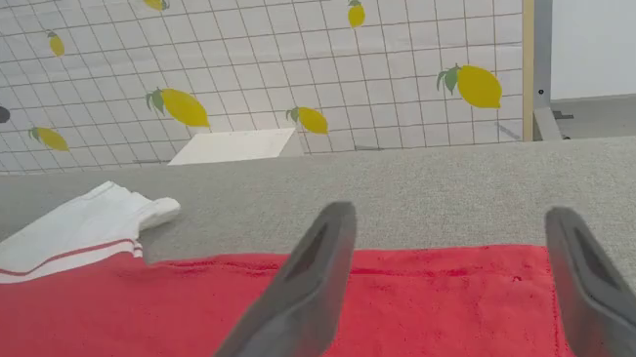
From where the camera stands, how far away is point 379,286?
0.272 m

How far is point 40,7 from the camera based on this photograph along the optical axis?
90.5 centimetres

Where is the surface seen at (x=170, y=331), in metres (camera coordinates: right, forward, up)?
(-0.077, 0.282, -0.083)

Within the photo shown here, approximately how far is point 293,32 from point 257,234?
0.539 metres

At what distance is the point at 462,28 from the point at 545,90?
0.916 ft

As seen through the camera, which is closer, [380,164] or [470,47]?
[380,164]

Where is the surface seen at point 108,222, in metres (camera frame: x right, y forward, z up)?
(-0.145, 0.380, -0.032)

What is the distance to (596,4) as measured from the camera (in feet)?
2.531

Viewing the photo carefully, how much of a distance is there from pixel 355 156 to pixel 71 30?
2.356 ft

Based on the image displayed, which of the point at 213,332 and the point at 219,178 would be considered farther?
the point at 219,178

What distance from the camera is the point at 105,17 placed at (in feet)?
2.893

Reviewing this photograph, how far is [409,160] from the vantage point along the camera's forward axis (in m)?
0.376

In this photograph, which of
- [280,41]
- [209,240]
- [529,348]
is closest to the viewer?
[529,348]

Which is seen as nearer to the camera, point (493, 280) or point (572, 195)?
point (493, 280)

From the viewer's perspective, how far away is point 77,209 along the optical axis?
405 mm

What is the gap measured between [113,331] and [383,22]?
0.598 metres

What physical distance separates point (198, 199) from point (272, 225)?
8.0 cm

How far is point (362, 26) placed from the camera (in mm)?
759

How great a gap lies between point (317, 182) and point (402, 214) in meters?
0.080

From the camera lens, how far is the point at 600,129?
0.840 metres

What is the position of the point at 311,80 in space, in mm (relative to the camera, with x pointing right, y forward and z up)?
(-10, 840, 167)

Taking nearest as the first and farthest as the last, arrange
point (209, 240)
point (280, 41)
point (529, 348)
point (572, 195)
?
point (529, 348) → point (572, 195) → point (209, 240) → point (280, 41)

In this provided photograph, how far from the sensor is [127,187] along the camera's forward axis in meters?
0.431
